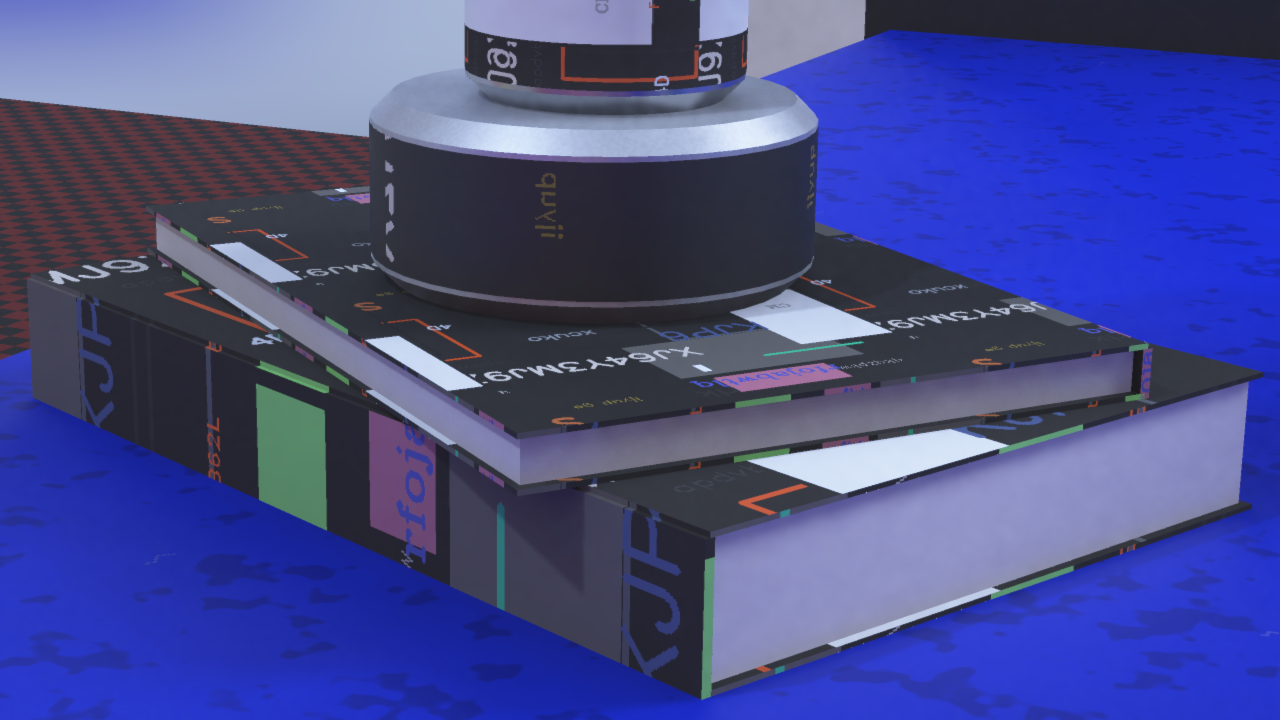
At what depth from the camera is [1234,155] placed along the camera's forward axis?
0.812 meters

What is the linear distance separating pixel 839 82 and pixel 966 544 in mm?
540

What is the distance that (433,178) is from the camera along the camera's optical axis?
0.447 meters

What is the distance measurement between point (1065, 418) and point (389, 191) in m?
0.129

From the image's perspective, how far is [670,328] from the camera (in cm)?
44.6

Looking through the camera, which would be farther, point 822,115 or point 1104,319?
point 822,115

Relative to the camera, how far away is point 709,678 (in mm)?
379

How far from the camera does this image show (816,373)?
41.9cm

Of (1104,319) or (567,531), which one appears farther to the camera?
(1104,319)

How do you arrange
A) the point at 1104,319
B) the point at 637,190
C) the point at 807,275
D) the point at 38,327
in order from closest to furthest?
the point at 637,190 < the point at 807,275 < the point at 38,327 < the point at 1104,319

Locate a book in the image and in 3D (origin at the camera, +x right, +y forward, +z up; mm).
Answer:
[649,381], at (2, 413, -4)

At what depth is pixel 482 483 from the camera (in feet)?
1.351

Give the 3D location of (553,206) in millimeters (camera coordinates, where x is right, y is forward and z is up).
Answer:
(-15, 439, 27)

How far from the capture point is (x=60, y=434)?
50.2cm

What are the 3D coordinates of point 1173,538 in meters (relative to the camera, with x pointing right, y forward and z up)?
(0.096, 0.453, -0.032)

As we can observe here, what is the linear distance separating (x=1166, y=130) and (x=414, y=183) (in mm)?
461

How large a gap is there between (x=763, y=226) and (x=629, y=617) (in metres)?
0.094

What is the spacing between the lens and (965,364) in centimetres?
42.6
